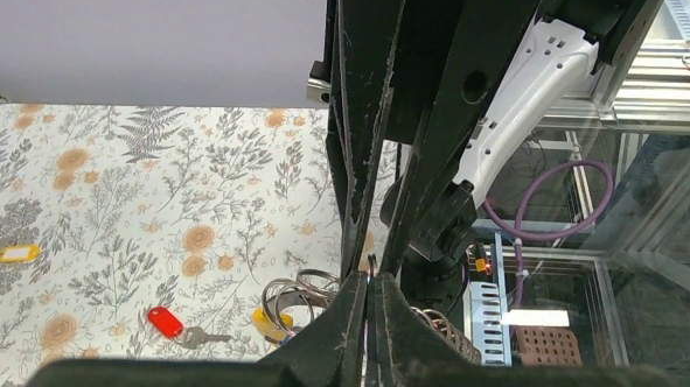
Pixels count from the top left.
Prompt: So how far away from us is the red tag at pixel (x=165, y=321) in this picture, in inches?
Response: 19.8 inches.

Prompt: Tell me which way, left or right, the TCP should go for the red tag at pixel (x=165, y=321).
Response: Left.

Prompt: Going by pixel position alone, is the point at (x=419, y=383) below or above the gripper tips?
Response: Below.

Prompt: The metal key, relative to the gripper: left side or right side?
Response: Left.

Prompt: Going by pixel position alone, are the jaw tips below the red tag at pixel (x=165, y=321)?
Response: No.

